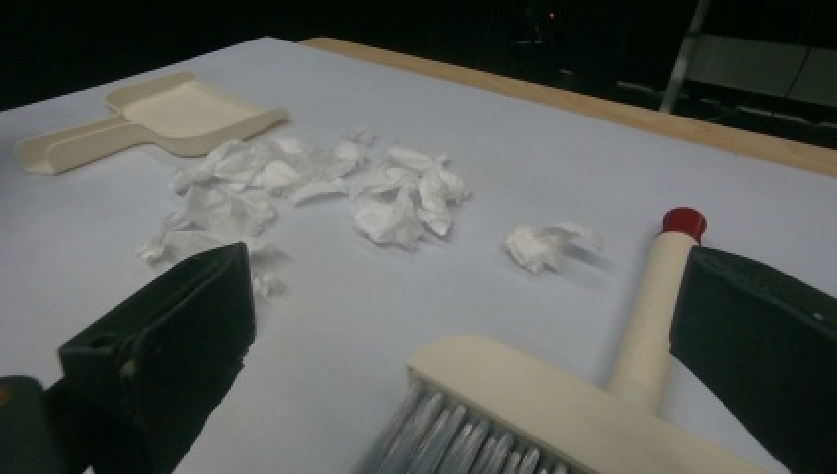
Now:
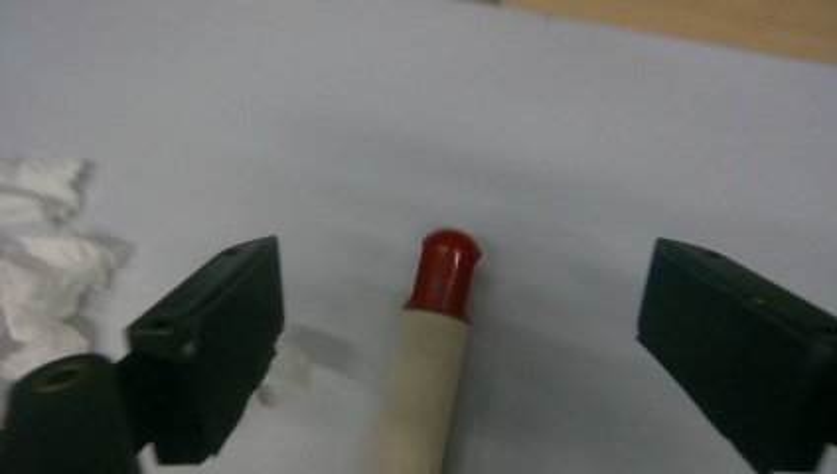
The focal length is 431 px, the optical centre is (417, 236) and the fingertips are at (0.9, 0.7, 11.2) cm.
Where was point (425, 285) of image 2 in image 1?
[679, 223]
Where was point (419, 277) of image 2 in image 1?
[674, 220]
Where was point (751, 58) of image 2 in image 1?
out of view
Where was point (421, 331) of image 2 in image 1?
[679, 239]
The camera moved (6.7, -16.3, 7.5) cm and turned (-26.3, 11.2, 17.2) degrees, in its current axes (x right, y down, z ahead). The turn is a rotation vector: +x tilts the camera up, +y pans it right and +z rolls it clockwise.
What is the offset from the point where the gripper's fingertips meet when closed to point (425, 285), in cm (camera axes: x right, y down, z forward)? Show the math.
Match in image 1: (679, 223)
Lens distortion: small
Corrected for the turn = (679, 223) rotated by (26.3, -11.2, -17.2) degrees = (560, -54)
Parallax in y = -54 − 285 = -339 px
Pixels from centre = -54 − 236 = -290 px
Depth = (focal length × move down − pixels from centre × move ahead) / parallax = (431 × (-16.3) − (-290) × 7.5) / (-339) = (-7025.3 − (-2175)) / (-339) = -4850.3 / (-339) = 14.3 cm
Right of the camera = (x − centre x) × depth / focal length = (425 − 417) × 14.3 / 431 = 0.3 cm
Down from the camera = (y − centre y) × depth / focal length = (285 − 236) × 14.3 / 431 = 1.6 cm
From the fingertips = (right, down, depth) − fingertips = (0.3, 1.6, 14.3) − (0.9, 0.7, 11.2) = (-0.6, 0.9, 3.1) cm
If I closed now, would that point be between the fingertips? no
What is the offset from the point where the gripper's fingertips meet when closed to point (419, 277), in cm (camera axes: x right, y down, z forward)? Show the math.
Match in image 1: (674, 220)
Lens distortion: small
Corrected for the turn = (674, 220) rotated by (26.3, -11.2, -17.2) degrees = (555, -56)
Parallax in y = -56 − 277 = -333 px
Pixels from centre = -56 − 236 = -292 px
Depth = (focal length × move down − pixels from centre × move ahead) / parallax = (431 × (-16.3) − (-292) × 7.5) / (-333) = (-7025.3 − (-2190)) / (-333) = -4835.3 / (-333) = 14.5 cm
Right of the camera = (x − centre x) × depth / focal length = (419 − 417) × 14.5 / 431 = 0.1 cm
Down from the camera = (y − centre y) × depth / focal length = (277 − 236) × 14.5 / 431 = 1.4 cm
From the fingertips = (right, down, depth) − fingertips = (0.1, 1.4, 14.5) − (0.9, 0.7, 11.2) = (-0.8, 0.7, 3.3) cm
If I closed now, would that point be between the fingertips? no
